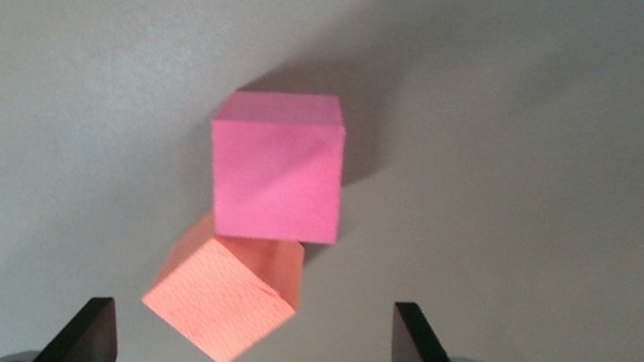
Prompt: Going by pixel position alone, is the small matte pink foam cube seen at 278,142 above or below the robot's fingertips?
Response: Above.

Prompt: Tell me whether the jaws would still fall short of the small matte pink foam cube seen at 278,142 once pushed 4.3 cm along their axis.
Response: Yes.

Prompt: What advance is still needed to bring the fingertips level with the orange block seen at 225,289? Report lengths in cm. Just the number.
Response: 7.8

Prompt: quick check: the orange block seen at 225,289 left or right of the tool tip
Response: left

